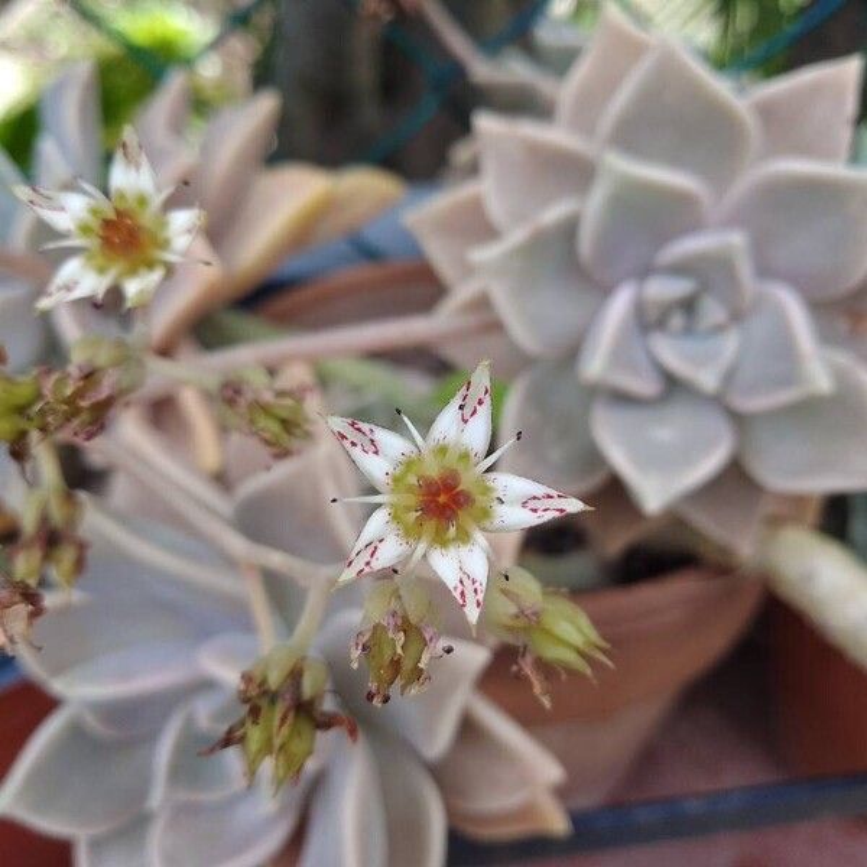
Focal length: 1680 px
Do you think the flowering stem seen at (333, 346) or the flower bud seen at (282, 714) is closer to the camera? Closer: the flower bud
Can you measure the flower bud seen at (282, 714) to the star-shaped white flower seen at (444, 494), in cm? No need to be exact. Looks like 2 cm.
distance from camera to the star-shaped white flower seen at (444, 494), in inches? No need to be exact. Maybe 5 in.
